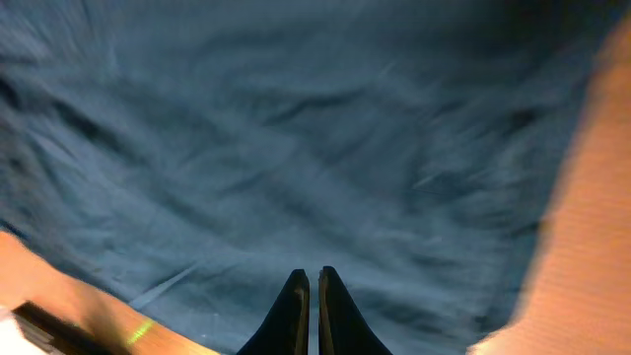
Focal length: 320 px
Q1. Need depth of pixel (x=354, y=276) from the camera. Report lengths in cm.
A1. I'd say 20.0cm.

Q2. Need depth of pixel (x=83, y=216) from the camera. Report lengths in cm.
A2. I'd say 31.2cm.

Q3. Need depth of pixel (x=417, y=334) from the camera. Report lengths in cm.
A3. I'd say 19.7cm.

